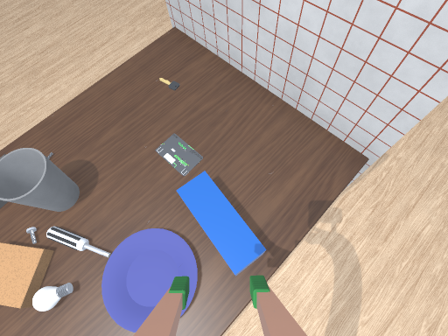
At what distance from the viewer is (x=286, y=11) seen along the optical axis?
1.293 feet

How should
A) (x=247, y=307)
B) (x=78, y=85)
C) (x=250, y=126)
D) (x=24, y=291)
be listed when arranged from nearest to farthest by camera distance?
1. (x=24, y=291)
2. (x=250, y=126)
3. (x=247, y=307)
4. (x=78, y=85)

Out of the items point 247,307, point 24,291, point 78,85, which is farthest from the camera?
point 78,85

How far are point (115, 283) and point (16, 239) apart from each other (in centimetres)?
21.1

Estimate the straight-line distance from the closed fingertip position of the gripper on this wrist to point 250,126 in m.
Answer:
0.406

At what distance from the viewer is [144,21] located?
6.214 ft

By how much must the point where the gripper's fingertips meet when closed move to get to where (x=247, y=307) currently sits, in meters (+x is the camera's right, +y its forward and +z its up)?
(0.106, 0.947, -0.525)

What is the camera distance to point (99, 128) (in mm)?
549

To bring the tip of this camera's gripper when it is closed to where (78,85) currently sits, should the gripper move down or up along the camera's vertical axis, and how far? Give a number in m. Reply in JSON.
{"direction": "up", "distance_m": 0.608}

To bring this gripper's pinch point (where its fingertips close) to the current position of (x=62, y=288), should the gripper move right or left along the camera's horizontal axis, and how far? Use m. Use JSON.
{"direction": "left", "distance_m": 0.248}

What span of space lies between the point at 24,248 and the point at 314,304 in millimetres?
1075

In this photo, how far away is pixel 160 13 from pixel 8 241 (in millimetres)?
1944

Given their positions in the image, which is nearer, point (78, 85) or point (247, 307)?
point (247, 307)

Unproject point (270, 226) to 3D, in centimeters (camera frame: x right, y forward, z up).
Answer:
(8.1, 44.5, -10.2)

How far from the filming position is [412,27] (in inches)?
11.39

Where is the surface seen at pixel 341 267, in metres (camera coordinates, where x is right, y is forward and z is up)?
(0.522, 1.149, -0.445)

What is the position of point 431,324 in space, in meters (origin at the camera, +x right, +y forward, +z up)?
(0.840, 1.046, -0.631)

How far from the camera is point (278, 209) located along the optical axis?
17.99 inches

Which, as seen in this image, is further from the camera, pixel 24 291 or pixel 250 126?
pixel 250 126

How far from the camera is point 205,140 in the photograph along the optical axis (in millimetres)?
523

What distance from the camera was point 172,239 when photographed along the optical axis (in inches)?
16.99

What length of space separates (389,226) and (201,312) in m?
1.147

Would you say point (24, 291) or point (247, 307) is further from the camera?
point (247, 307)

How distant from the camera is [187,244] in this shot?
424 mm

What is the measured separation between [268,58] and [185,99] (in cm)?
19.4

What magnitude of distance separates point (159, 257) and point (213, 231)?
11.9 cm

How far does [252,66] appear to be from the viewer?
550 millimetres
